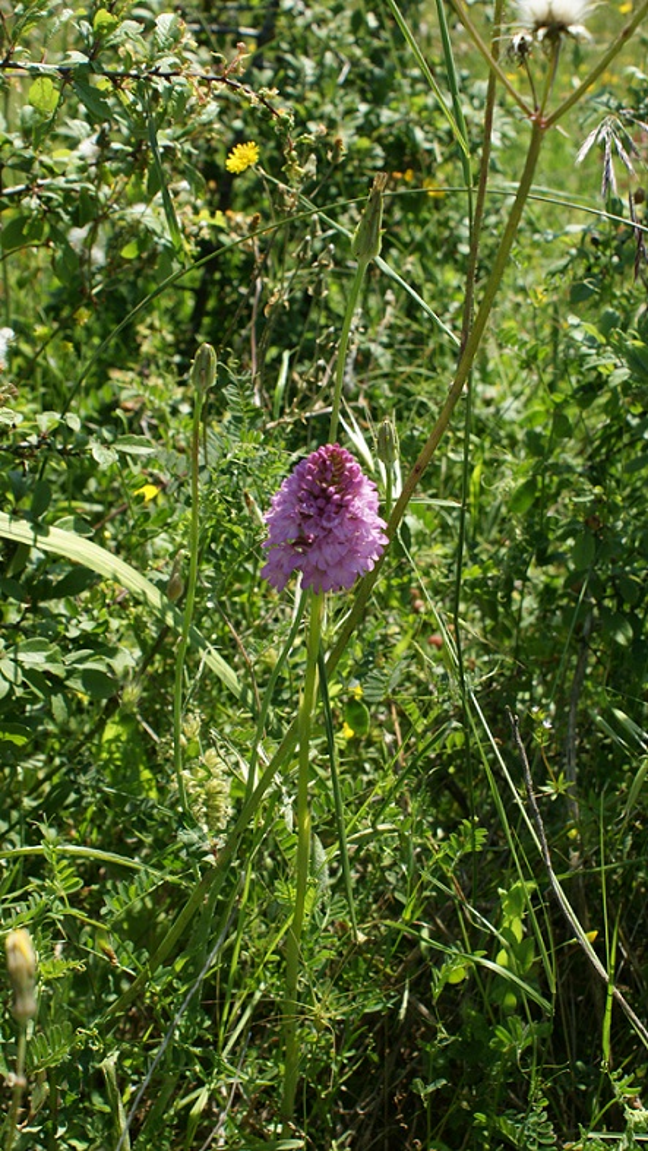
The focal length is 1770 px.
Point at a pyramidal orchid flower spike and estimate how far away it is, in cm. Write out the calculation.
Position in the image: (324, 524)
Endpoints: (307, 587), (344, 448)
Size in pixels = √((344 − 307)² + (587 − 448)²) = 144 px
Physical size ≈ 4.5 cm
Distance = focal length × physical size / size in pixels = 1770 × 4.5 / 144 = 55.3 cm
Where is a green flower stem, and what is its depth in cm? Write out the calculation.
Position in the image: (363, 591)
Endpoints: (122, 1008), (539, 130)
Size in pixels = √((539 − 122)² + (1008 − 130)²) = 972 px
Physical size ≈ 31.2 cm
Distance = focal length × physical size / size in pixels = 1770 × 31.2 / 972 = 56.8 cm
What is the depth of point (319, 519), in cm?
55.1
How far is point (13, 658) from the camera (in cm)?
65.4
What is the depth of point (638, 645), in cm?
73.2
